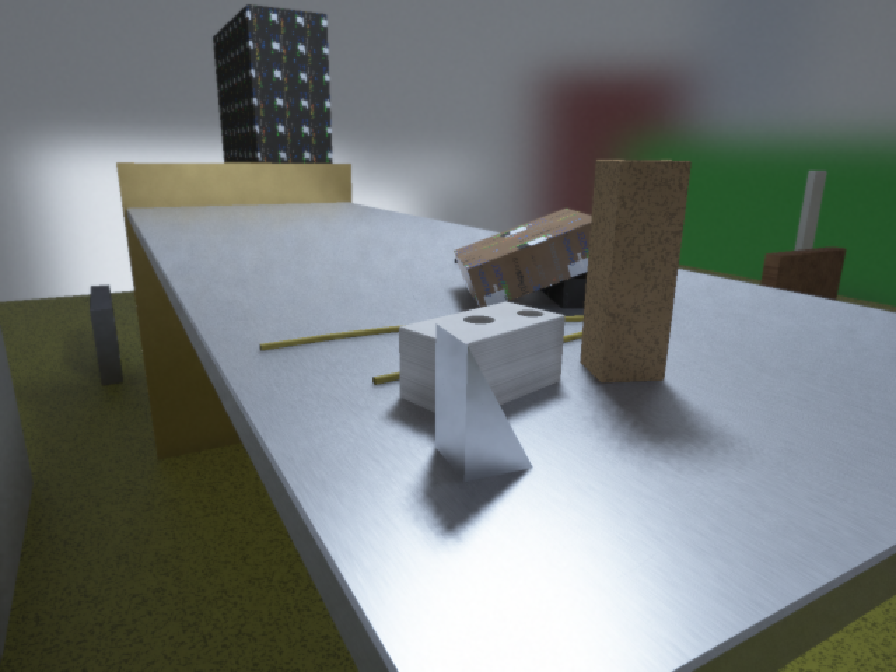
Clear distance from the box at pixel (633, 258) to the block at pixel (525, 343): 28 millimeters
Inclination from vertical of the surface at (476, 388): 0 deg
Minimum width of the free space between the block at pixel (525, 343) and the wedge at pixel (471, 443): 25 millimeters
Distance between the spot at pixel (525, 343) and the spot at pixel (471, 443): 122 millimeters
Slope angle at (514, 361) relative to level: 90 deg
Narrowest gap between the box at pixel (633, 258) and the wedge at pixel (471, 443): 120 millimeters
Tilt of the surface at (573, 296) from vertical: 0 deg
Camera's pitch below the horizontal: 17 deg
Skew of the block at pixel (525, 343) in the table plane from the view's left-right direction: 44 deg
